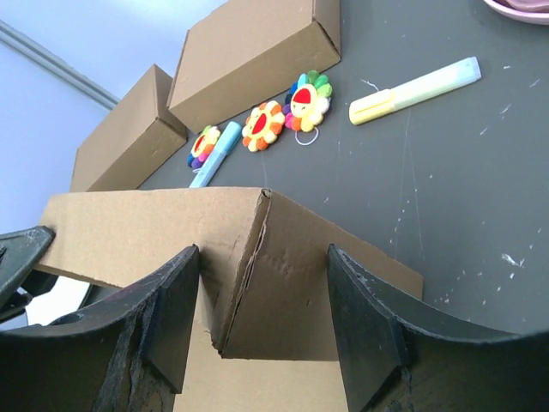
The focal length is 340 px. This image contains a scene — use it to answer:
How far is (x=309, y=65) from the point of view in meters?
0.409

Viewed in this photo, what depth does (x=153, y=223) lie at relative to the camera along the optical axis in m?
0.175

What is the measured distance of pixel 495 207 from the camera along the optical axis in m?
0.240

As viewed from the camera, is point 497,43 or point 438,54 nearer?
point 497,43

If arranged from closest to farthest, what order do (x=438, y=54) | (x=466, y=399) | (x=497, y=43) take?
(x=466, y=399)
(x=497, y=43)
(x=438, y=54)

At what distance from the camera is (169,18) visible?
61.0 cm

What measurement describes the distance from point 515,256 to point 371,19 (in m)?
0.317

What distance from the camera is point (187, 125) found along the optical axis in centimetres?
52.8

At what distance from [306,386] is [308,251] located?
178mm

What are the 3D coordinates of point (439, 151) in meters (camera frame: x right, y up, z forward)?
(0.140, 0.049, 0.283)

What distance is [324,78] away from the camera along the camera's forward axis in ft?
1.221

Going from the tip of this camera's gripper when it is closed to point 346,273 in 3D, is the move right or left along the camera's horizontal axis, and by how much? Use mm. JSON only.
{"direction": "right", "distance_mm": 28}

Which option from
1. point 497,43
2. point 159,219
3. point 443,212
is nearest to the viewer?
point 159,219

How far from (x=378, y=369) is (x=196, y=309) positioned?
8.2 cm

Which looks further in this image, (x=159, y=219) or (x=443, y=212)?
(x=443, y=212)

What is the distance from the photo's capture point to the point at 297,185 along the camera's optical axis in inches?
14.50

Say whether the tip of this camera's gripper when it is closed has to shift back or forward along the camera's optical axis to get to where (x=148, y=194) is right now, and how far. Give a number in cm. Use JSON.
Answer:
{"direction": "forward", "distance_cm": 3.7}

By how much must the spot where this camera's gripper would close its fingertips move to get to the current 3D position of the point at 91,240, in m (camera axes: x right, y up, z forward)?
(-0.115, -0.001, 0.068)

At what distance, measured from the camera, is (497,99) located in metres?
0.269

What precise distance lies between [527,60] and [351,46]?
0.191 metres

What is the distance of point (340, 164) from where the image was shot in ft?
1.122

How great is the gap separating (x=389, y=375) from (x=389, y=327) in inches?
0.42

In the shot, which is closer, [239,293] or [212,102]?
[239,293]

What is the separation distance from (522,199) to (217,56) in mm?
406

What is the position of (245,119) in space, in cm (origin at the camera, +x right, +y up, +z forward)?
(-4.1, 12.6, 47.6)

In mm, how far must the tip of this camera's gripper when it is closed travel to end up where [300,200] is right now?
212

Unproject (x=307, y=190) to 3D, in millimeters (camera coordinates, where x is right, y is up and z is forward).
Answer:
(35, 19, 356)
